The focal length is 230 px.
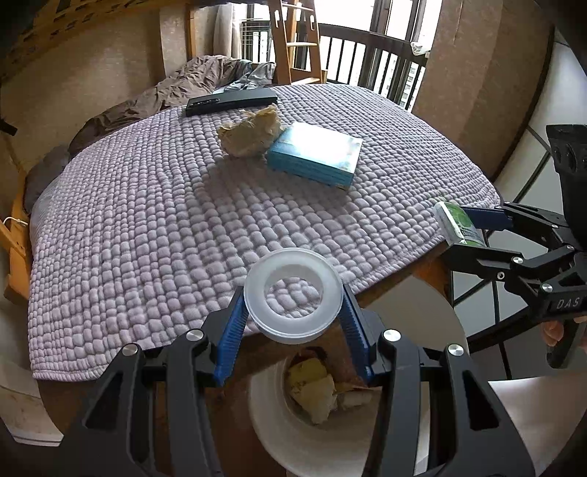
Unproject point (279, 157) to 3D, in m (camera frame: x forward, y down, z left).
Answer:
(0.214, -0.082, 0.009)

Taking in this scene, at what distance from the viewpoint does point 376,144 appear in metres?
0.278

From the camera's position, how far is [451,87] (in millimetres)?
730

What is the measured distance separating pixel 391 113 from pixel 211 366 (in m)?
0.486

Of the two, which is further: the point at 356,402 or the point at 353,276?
the point at 356,402

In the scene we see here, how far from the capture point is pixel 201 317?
0.138 m

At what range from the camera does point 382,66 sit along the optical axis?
135.4 cm

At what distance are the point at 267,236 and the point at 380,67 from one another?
2062 millimetres

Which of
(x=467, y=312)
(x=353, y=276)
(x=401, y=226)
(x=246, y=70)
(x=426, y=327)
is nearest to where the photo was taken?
(x=353, y=276)

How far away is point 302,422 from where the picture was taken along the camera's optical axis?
260 mm

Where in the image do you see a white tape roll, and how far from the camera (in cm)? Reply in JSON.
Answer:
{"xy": [294, 299], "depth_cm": 15.0}

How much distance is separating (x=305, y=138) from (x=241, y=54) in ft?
8.548

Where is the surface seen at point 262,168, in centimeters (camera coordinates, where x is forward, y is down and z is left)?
(22.6, -7.5, 2.6)

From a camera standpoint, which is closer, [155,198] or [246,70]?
[155,198]

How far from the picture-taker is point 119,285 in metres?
0.141

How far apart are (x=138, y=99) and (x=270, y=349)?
6.489 feet

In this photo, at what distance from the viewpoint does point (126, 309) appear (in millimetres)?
133

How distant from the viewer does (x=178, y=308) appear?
0.139 m
